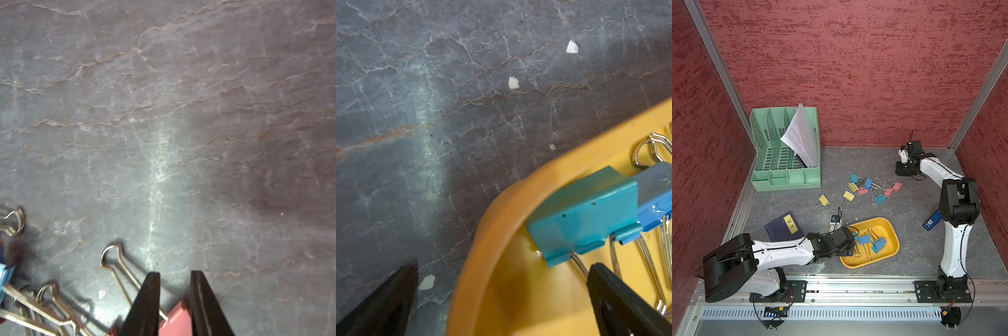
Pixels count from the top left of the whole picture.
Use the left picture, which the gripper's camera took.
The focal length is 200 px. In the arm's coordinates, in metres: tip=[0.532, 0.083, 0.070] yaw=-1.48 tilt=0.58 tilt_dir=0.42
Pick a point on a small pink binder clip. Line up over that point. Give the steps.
Small pink binder clip: pixel (176, 327)
Where the gripper would land: (187, 251)
Error right in the image ≈ -0.006 m
Error up in the image ≈ -0.046 m
Image right, in the arm's axes = (cos(yaw), sin(yaw)) = (cos(-1.48), sin(-1.48)) = (0.091, -0.996)
Image up, in the arm's axes = (-sin(yaw), cos(yaw)) = (0.996, 0.091)
Move = error right · image right + error up · image up = -0.006 · (0.091, -0.996) + (-0.046) · (0.996, 0.091) = (-0.046, 0.002) m
Target = tip + move = (0.532, 0.083) + (-0.046, 0.002) = (0.486, 0.085) m
Length of the move = √((-0.046)² + 0.002²) = 0.046 m
Lined up already (within 0.02 m)? 0.046 ≥ 0.02, so no
